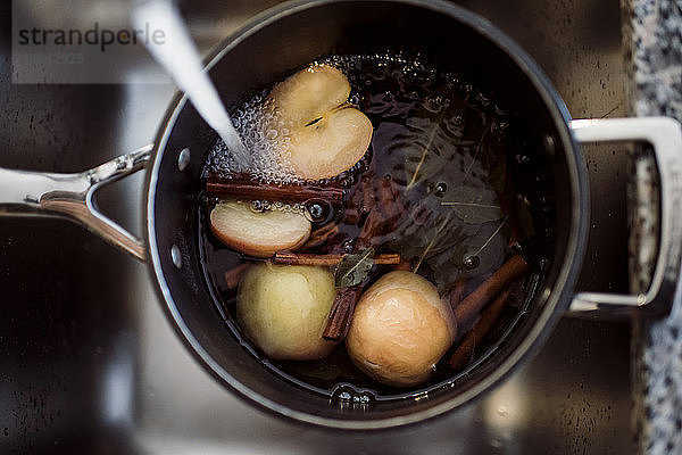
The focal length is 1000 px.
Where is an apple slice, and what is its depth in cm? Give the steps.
Location: (319, 123)
Edge pixels: (304, 69), (335, 174)
Size in the image = √((335 - 304)² + (174 - 69)²) = 109 px
Actual size ≈ 5.6 cm
Depth = focal length × actual size / size in the image = 1000 × 5.6 / 109 = 51.4 cm
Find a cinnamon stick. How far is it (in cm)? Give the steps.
Location: (366, 238)
Edge pixels: (333, 339), (390, 179)
Size in the image = √((390 - 333)² + (339 - 179)²) = 170 px
Actual size ≈ 8.7 cm
Depth = focal length × actual size / size in the image = 1000 × 8.7 / 170 = 51.2 cm
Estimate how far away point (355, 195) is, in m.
0.512
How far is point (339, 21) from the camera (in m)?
0.492
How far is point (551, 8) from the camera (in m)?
0.559
